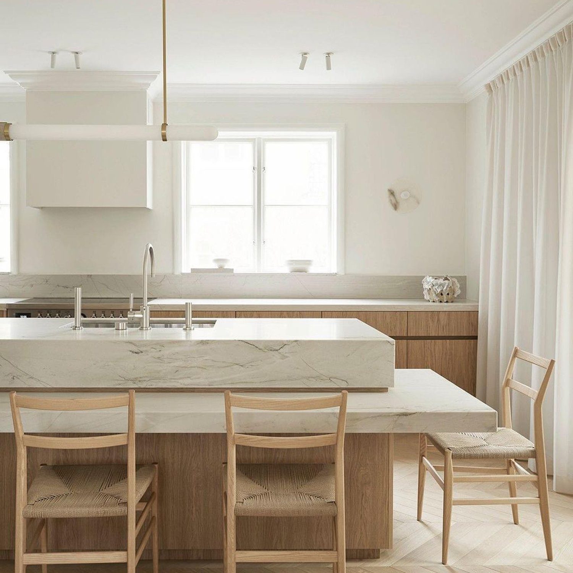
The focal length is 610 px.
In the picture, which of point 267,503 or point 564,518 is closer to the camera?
point 267,503

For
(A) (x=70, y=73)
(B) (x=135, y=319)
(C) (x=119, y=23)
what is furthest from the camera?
(A) (x=70, y=73)

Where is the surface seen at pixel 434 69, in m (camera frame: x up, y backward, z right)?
(1.59, -4.45, 1.08)

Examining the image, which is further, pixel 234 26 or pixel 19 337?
pixel 234 26

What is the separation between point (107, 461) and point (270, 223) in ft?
9.96

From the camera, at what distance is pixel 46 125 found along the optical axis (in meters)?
2.58

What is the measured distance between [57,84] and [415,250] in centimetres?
308

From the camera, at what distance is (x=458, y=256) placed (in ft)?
16.7

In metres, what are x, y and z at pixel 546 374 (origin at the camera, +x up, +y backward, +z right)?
(-0.38, -2.58, 1.10)

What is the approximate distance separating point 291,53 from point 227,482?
117 inches

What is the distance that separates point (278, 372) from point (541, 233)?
1935 millimetres

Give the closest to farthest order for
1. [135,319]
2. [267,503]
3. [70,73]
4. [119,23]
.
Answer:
[267,503], [135,319], [119,23], [70,73]

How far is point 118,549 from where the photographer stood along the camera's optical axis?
2.49 m

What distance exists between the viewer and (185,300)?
484 centimetres

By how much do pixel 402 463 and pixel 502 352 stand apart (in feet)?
3.28

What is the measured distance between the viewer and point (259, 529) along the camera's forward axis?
250cm

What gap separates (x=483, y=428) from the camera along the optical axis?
88.8 inches

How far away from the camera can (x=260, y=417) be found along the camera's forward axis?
2.23 meters

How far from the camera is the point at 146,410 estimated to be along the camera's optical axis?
7.27ft

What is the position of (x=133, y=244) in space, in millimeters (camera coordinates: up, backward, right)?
(347, -5008, -1259)

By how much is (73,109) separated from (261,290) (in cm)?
200

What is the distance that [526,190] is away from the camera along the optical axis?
3.75m

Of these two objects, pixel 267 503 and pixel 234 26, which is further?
pixel 234 26
